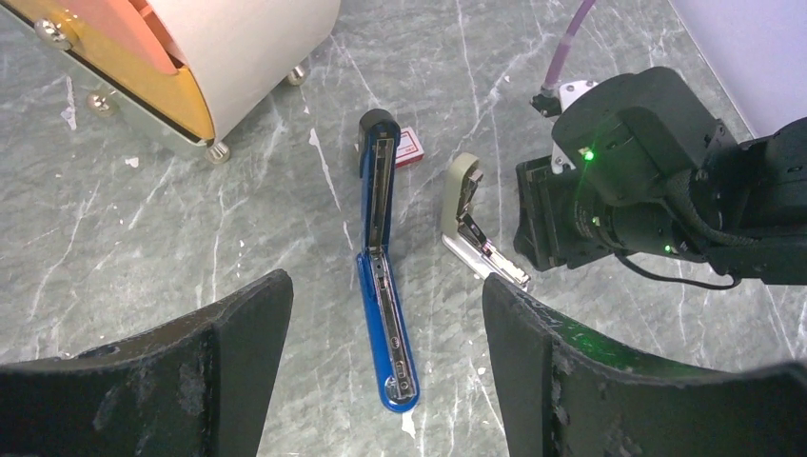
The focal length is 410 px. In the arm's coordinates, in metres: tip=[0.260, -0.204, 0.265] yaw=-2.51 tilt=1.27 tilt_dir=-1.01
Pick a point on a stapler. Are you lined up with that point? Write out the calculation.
Stapler: at (379, 129)
Where the gripper would land, going straight down: (338, 347)
Offset right in the image ~ 0.010 m
Offset up in the image ~ 0.138 m
Image right, in the arm's axes = (cos(yaw), sin(yaw)) = (cos(-2.51), sin(-2.51)) = (-0.807, -0.590)
Image up, in the arm's axes = (-sin(yaw), cos(yaw)) = (0.590, -0.807)
Move = offset right * image right + offset up * image up = 0.010 * (-0.807, -0.590) + 0.138 * (0.590, -0.807) = (0.073, -0.117) m
Goal = tip + move = (0.260, -0.204) + (0.073, -0.117) = (0.333, -0.321) m
Length of the move = sqrt(0.073**2 + (-0.117)**2) = 0.138 m
Lined up (within 0.02 m)? 0.138 >= 0.02, so no
